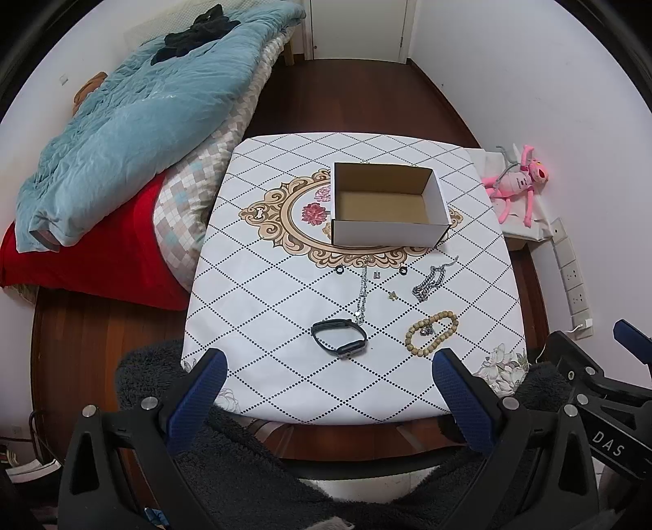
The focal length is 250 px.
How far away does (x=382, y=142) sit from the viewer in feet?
1.64

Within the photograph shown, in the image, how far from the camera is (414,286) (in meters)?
0.37

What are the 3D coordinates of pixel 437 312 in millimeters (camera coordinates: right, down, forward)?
(169, 54, 358)

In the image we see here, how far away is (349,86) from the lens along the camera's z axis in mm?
1401

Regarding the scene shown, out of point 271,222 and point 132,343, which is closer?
point 271,222

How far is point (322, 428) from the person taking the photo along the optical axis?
662 millimetres

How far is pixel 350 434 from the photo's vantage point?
654mm

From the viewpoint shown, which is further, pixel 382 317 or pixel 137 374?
pixel 382 317

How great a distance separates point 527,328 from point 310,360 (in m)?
0.94

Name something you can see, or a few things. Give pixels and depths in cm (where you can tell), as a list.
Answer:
- table (253, 285): 37.6 cm
- black watch (339, 336): 34.7 cm
- thick silver chain (428, 283)
- pink plush toy (518, 182): 68.9 cm
- blue quilt (135, 135): 32.3 cm
- cardboard box (387, 232): 36.5 cm

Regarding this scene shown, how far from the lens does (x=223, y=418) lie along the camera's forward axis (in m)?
0.28

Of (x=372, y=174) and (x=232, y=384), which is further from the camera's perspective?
(x=372, y=174)

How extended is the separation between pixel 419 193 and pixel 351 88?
4.946ft

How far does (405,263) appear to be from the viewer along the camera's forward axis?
38.9cm

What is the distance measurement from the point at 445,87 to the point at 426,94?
0.22 m

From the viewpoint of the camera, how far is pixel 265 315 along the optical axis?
14.10 inches

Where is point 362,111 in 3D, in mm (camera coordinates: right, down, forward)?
(212, -1001, 1263)

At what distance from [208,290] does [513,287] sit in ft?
1.76
